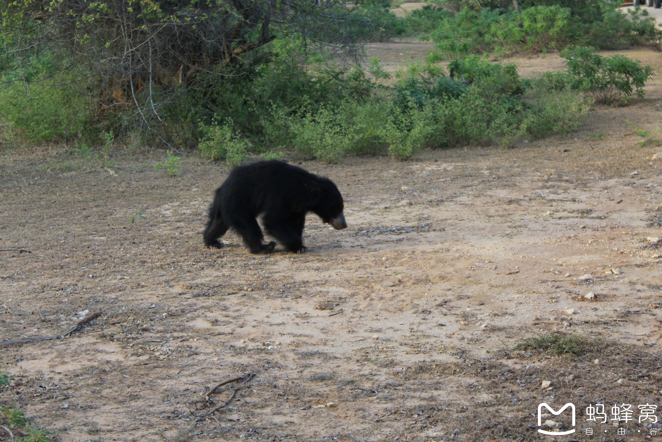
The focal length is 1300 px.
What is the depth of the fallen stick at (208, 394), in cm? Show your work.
Endpoints: (199, 415), (256, 374)
Actual span ≈ 36.8 cm
Span in pixels = √((256 − 199)² + (415 − 374)²) = 70 px
Depth = focal length × actual span ÷ span in pixels = 1300 × 36.8 ÷ 70 = 683.4 cm
